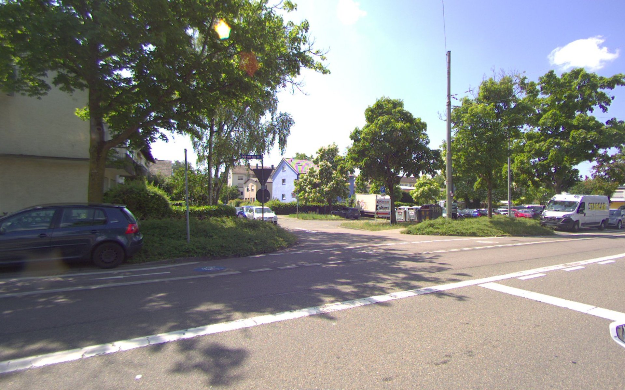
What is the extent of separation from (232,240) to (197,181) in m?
13.8

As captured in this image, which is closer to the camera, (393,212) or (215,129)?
(215,129)

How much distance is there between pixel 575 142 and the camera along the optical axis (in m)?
23.5

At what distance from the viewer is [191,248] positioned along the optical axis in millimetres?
9016

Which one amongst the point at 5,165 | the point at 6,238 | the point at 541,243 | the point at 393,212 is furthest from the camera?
the point at 393,212

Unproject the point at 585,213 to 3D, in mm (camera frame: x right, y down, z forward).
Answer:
(18930, 1068, 22434)

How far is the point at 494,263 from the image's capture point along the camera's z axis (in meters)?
7.80

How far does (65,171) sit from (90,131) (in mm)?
6774

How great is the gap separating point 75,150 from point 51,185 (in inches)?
72.5

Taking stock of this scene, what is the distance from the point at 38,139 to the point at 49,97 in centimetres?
192

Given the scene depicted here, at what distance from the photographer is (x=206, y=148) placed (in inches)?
703

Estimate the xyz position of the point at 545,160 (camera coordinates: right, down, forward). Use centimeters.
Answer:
(1881, -288, 2615)

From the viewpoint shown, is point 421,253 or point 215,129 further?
point 215,129

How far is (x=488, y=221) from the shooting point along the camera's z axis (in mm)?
19230

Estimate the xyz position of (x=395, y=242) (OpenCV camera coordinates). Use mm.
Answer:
(3092, 1663, 12202)

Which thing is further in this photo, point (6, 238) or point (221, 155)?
point (221, 155)

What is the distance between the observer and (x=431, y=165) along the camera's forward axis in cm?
2776

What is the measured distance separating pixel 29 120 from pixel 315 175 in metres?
30.5

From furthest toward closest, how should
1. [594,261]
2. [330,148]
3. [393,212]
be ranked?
1. [330,148]
2. [393,212]
3. [594,261]

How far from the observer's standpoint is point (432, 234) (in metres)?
16.1

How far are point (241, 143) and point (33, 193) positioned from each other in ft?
31.7

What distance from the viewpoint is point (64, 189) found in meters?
15.0

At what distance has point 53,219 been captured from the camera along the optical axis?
7165 mm
